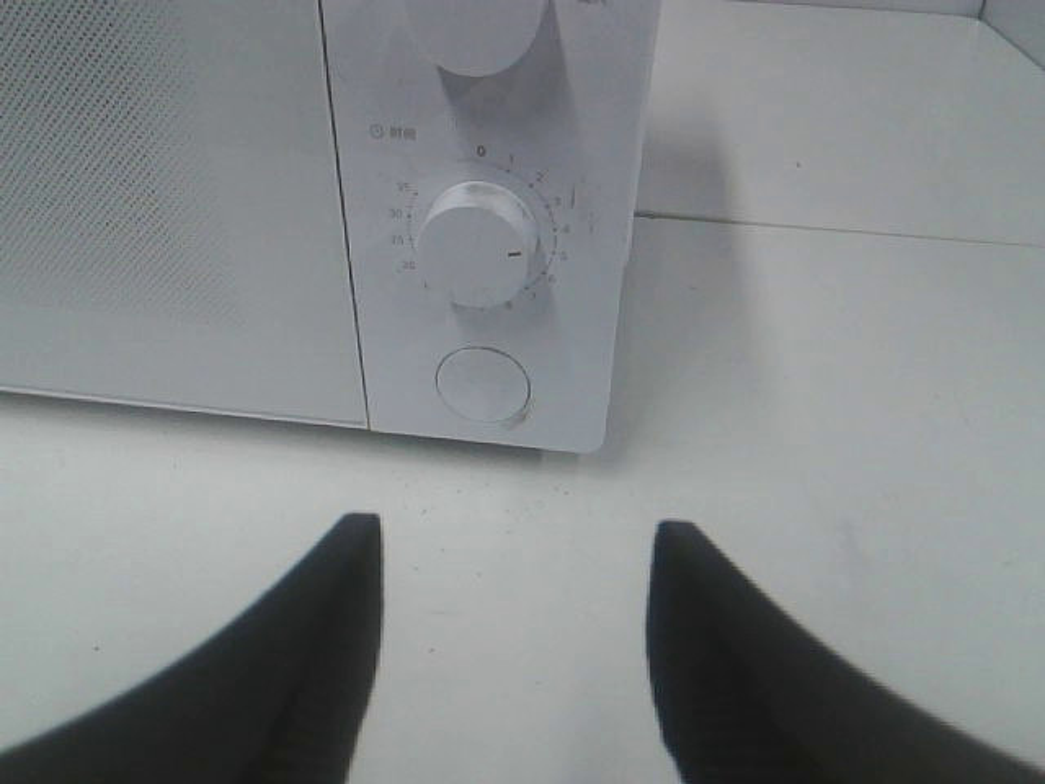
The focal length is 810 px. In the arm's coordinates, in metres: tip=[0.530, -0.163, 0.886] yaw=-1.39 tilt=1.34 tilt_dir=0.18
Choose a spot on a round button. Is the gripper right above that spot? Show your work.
Round button: at (480, 383)
Going straight down, the gripper lands: below the image
Gap right in the image ≈ -0.011 m
Gap up in the image ≈ 0.159 m
Image right, in the arm's axes = (cos(yaw), sin(yaw)) = (cos(-1.39), sin(-1.39)) = (0.180, -0.984)
Image up, in the arm's axes = (-sin(yaw), cos(yaw)) = (0.984, 0.180)
Move = gap right × image right + gap up × image up = -0.011 × (0.180, -0.984) + 0.159 × (0.984, 0.180) = (0.154, 0.039) m
Goal = tip + move = (0.530, -0.163) + (0.154, 0.039) = (0.684, -0.124) m
Distance to move = √(0.154² + 0.039²) = 0.159 m
Lined up (within 0.02 m)? 0.159 ≥ 0.02, so no
